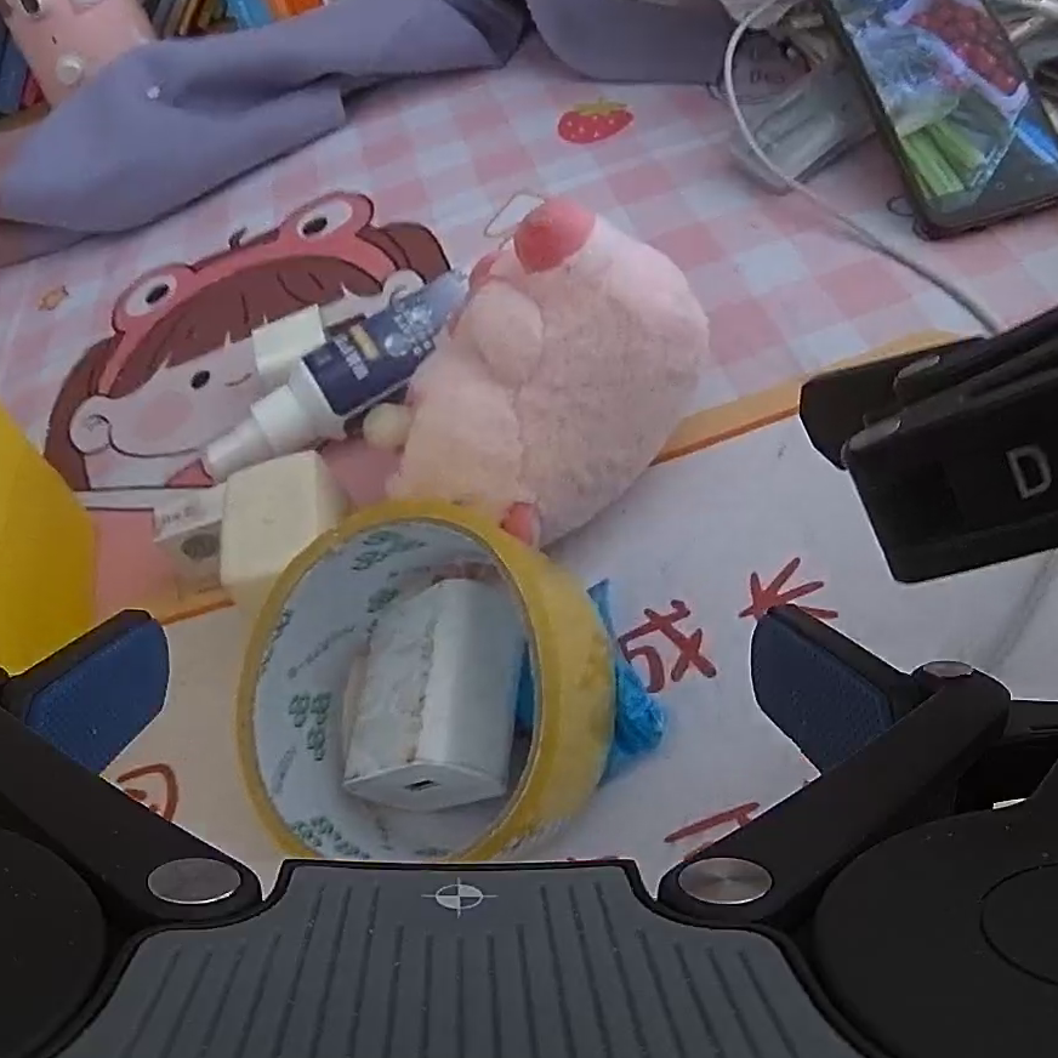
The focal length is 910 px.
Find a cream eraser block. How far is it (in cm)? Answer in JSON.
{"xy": [280, 504], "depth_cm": 24.5}
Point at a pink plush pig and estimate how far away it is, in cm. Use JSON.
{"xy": [557, 384], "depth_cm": 23.8}
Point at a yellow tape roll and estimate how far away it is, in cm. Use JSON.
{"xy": [396, 547], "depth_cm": 21.6}
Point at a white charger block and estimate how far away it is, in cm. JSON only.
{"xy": [430, 739], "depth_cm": 19.8}
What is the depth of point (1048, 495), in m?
0.083
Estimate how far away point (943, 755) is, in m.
0.074
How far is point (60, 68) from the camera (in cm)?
50.4
